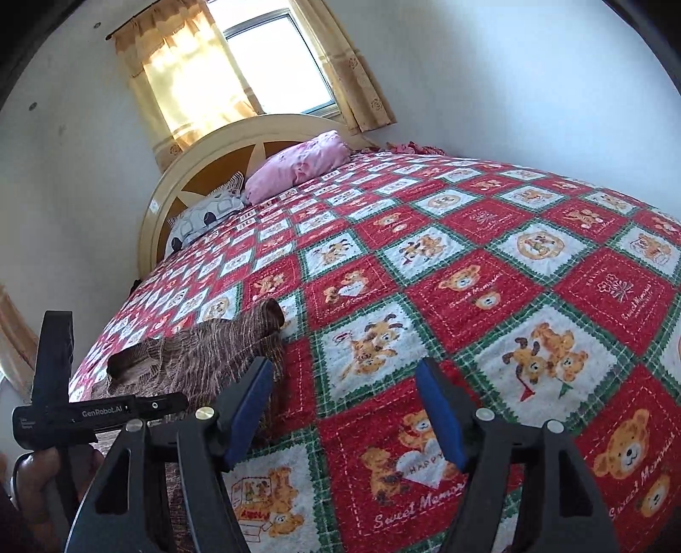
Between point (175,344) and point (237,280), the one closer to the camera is point (175,344).
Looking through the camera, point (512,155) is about 1.132 m away.
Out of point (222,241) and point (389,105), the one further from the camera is point (389,105).
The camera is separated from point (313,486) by 0.106 m.
